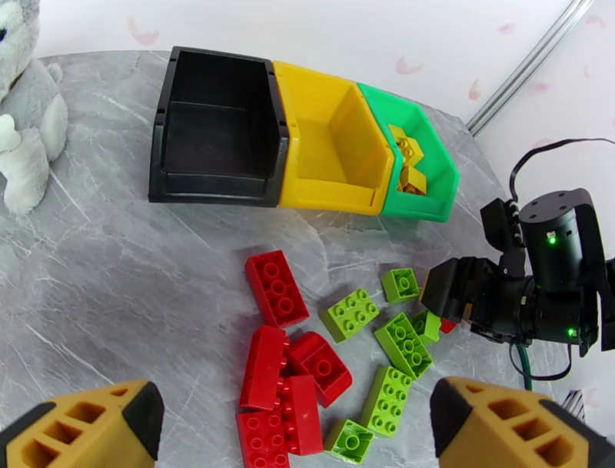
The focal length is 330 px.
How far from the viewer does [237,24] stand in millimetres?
401

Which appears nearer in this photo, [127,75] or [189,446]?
[189,446]

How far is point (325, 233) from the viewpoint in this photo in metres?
0.344

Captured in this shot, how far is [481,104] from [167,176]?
2.534ft

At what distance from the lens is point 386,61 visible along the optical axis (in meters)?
0.526

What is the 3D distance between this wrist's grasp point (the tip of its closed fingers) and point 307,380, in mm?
149

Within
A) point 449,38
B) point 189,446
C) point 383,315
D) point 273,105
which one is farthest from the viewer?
point 449,38

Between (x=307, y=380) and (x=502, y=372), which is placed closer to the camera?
(x=307, y=380)

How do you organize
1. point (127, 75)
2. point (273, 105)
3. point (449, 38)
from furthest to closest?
point (449, 38)
point (127, 75)
point (273, 105)

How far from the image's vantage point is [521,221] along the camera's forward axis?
0.660 feet

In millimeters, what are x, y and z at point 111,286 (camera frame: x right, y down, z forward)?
(-154, 37, 231)

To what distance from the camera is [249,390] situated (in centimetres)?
21.0

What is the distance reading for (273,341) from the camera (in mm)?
234

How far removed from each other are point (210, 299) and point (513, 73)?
2.693 feet

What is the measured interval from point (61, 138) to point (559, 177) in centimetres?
88.6

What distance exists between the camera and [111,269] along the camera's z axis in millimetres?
238

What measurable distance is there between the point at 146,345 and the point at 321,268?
0.182 m

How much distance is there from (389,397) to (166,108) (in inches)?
12.60

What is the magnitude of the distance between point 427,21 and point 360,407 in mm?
608

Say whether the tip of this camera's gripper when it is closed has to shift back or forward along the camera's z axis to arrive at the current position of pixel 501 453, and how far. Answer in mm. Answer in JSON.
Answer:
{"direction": "back", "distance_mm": 42}

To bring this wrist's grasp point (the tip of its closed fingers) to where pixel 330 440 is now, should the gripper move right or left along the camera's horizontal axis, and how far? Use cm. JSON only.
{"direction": "right", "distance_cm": 2.4}

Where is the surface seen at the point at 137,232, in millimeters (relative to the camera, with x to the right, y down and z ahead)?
(-143, -7, 263)

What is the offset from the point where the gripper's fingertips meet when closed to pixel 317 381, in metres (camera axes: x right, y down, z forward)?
(0.014, 0.065, 0.155)

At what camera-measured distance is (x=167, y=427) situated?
0.197 metres

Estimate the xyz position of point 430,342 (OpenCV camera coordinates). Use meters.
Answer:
(0.135, 0.103, 0.299)

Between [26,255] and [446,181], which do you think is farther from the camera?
[446,181]

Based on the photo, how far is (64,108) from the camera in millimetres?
246
